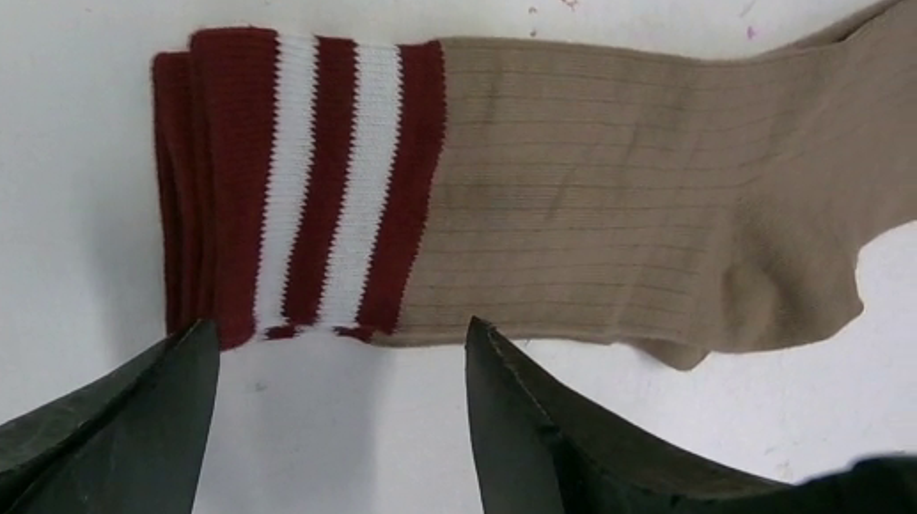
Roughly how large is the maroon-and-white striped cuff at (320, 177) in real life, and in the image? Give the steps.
True size ≈ 7.2 cm
Endpoints: (316, 37), (325, 329)
Size in pixels = √((325 - 316)² + (329 - 37)²) = 292 px
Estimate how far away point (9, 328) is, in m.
0.16
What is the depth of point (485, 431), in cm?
12.4
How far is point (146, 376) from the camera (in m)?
0.11
